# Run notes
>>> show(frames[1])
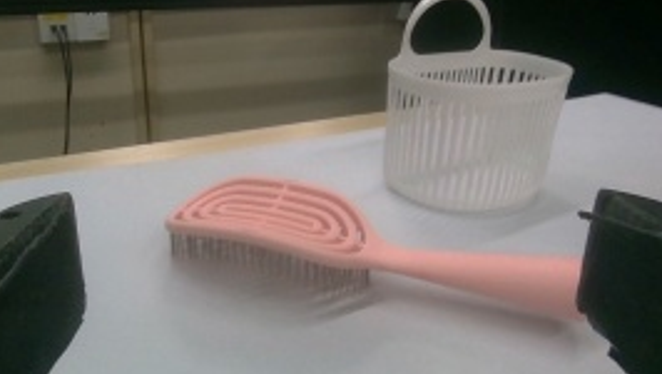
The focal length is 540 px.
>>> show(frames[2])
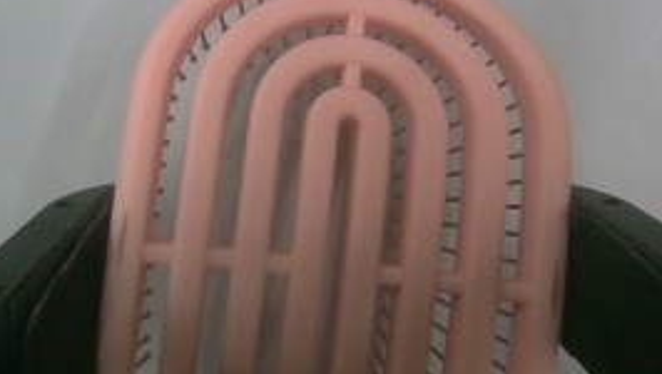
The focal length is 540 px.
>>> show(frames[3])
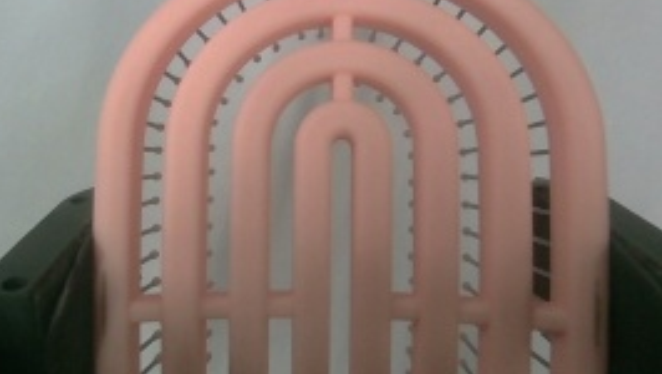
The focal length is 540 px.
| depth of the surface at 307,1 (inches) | 3.0 |
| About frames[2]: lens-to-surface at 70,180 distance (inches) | 4.6 |
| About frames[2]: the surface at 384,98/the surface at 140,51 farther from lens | surface at 140,51 |
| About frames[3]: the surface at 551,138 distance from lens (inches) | 3.2 |
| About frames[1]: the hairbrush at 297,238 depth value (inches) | 10.9 |
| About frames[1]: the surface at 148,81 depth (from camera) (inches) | 58.3 |
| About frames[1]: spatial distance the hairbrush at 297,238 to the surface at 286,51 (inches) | 58.8 |
